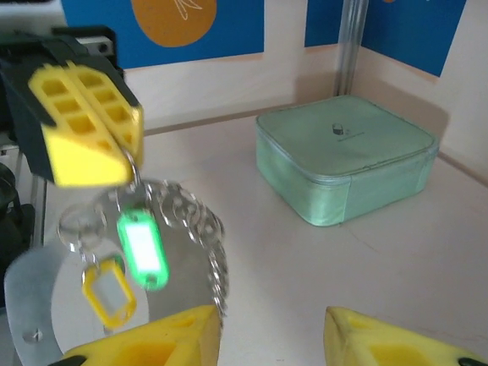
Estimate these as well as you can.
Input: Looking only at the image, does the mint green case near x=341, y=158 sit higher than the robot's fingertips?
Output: Yes.
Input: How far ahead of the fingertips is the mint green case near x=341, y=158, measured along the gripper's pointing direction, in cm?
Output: That'd be 39.7 centimetres.
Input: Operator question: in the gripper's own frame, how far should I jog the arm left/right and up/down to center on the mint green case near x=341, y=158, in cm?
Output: You'd move 10.1 centimetres to the right and 8.9 centimetres down.
